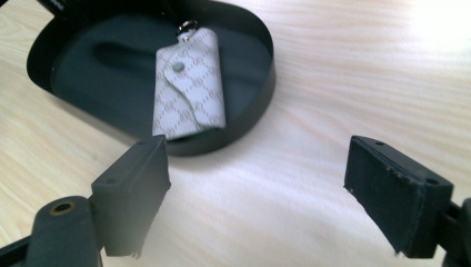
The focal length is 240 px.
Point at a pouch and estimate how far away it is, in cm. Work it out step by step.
Location: (190, 83)
Edge pixels: (155, 87), (221, 80)
Size in the image = sqrt((221 - 155)^2 + (87 - 80)^2) = 66 px
True size ≈ 6.0 cm
Depth = focal length * true size / size in the image = 240 * 6.0 / 66 = 21.8 cm
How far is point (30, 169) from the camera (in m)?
0.23
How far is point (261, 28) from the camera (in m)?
0.22
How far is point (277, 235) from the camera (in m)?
0.16
